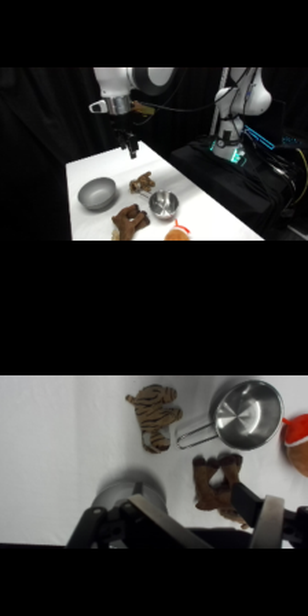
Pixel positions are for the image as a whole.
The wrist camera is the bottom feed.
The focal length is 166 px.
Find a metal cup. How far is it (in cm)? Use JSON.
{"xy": [246, 414], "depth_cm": 37.6}
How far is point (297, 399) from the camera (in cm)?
37.2
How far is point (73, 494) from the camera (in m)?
0.429
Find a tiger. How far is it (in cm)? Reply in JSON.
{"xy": [154, 414], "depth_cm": 32.5}
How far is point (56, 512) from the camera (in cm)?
44.3
